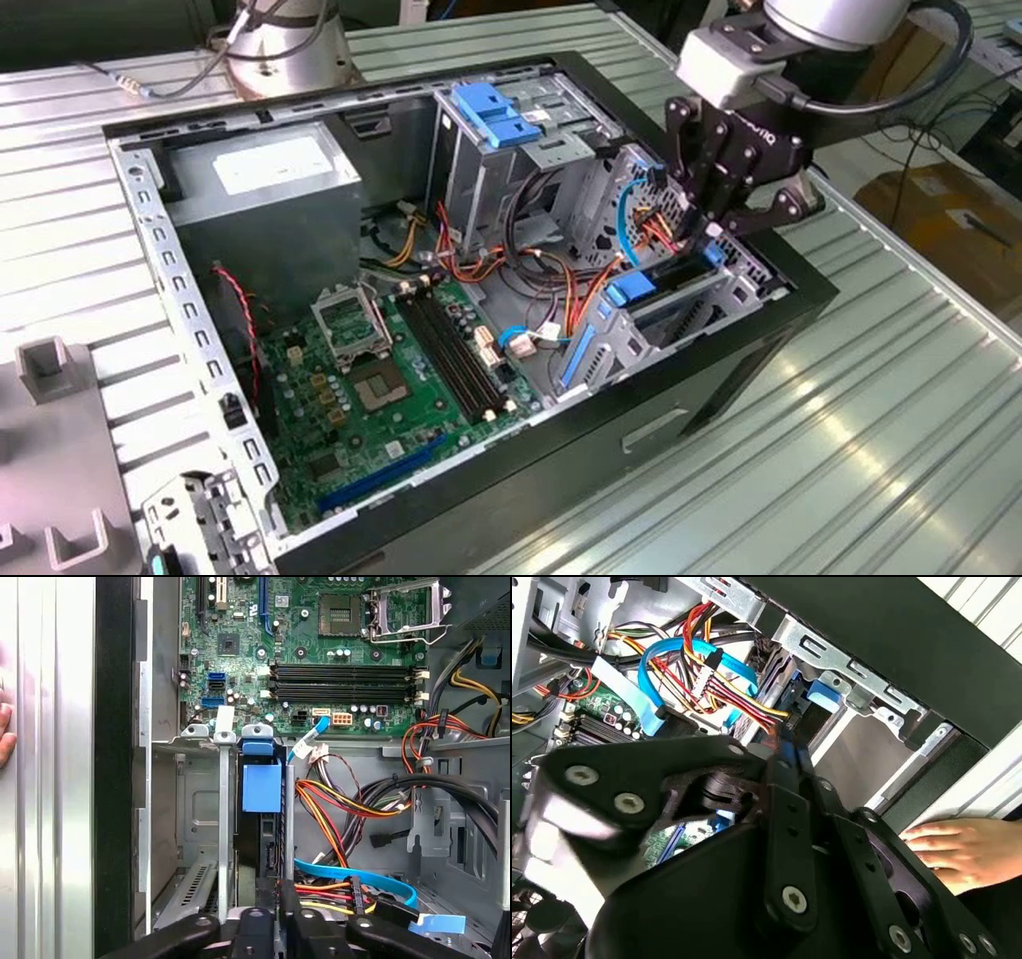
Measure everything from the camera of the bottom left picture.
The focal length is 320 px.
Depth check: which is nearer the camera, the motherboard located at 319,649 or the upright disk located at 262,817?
the upright disk
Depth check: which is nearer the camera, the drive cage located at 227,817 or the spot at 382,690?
the drive cage located at 227,817
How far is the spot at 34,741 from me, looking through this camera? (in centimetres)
roughly 33.4 centimetres
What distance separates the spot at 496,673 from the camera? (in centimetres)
roughly 32.5 centimetres
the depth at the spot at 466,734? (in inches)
roughly 11.0 inches
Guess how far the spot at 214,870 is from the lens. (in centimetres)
roughly 30.1 centimetres
